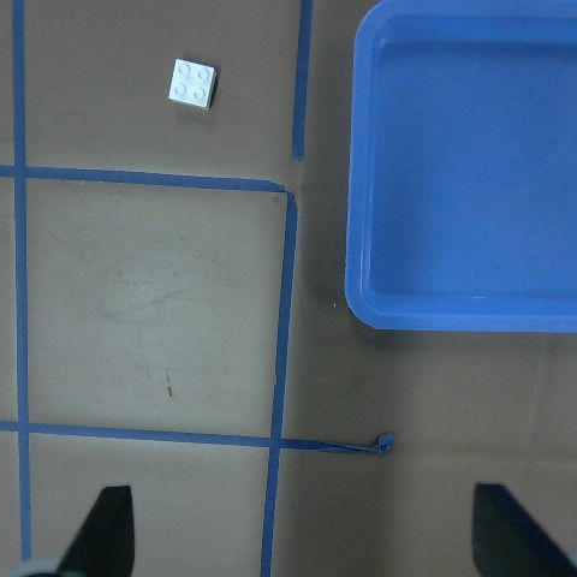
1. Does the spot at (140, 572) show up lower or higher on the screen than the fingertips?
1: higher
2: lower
2
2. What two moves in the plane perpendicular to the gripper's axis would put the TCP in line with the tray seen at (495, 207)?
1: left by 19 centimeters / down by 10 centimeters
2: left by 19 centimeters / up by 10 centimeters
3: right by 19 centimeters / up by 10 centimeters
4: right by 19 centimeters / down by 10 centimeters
3
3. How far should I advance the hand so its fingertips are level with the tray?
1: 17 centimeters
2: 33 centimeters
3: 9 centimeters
2
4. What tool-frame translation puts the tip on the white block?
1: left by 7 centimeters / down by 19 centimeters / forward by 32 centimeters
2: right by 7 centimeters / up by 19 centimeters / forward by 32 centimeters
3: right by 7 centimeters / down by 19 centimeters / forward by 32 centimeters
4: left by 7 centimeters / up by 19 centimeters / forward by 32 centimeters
4
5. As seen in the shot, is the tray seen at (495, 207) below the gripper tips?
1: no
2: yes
1
